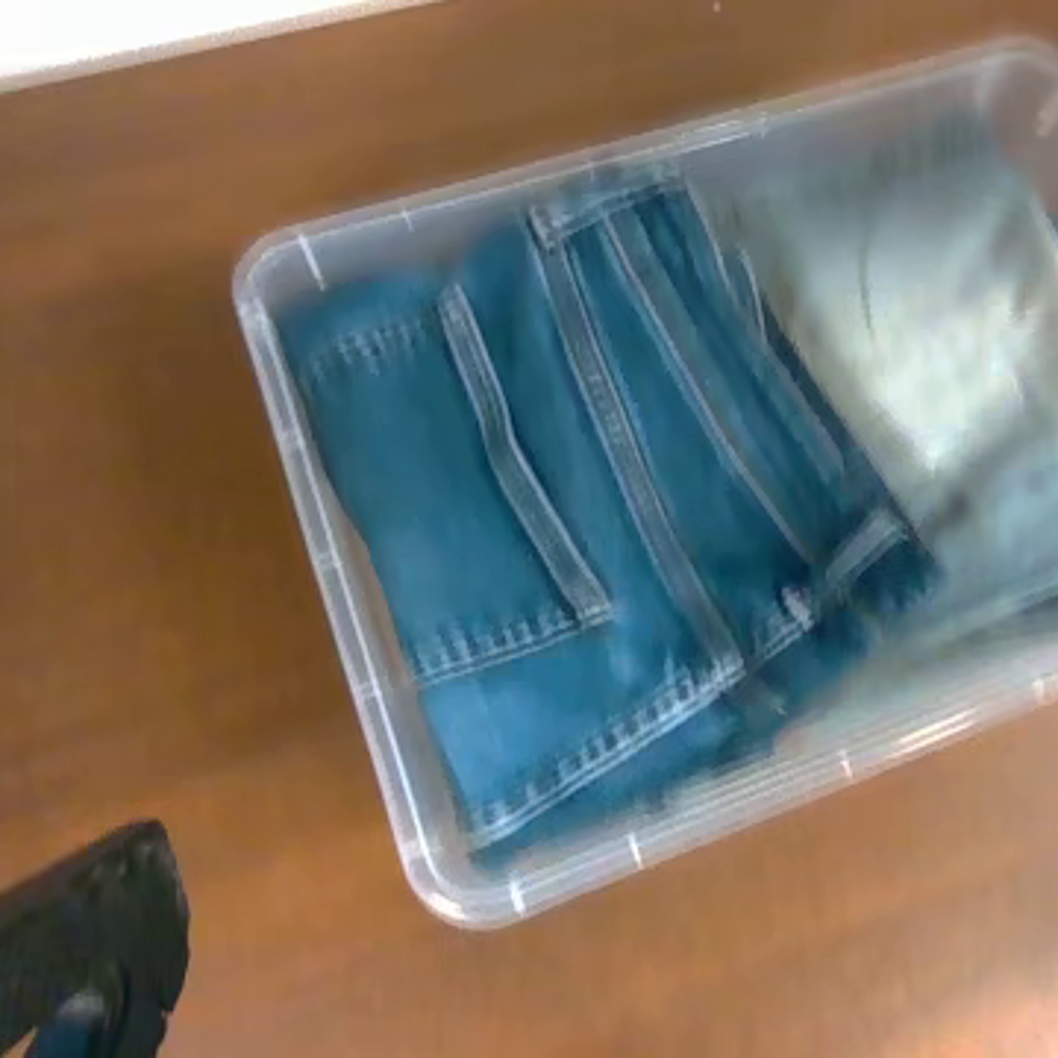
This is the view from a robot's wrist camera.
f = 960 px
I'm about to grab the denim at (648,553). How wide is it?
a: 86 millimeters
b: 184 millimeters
b
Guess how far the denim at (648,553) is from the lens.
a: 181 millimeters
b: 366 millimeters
b
